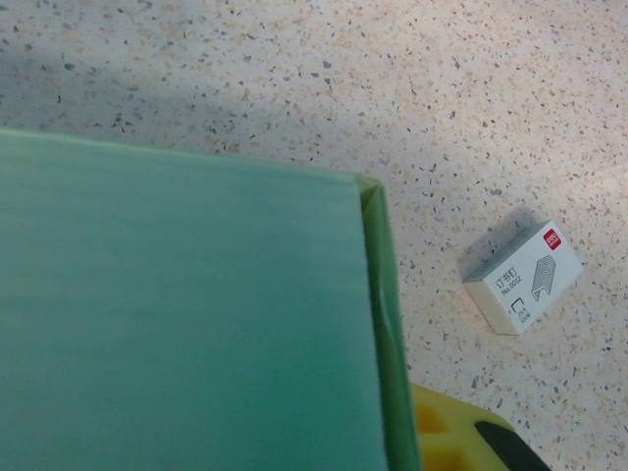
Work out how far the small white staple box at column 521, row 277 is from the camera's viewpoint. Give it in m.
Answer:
0.175 m
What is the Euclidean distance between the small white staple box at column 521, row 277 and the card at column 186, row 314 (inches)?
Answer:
6.5 in
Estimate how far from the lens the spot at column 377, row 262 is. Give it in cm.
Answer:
6.7 cm
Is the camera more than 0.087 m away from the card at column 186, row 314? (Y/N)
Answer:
N
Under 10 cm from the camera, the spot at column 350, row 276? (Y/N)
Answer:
Y
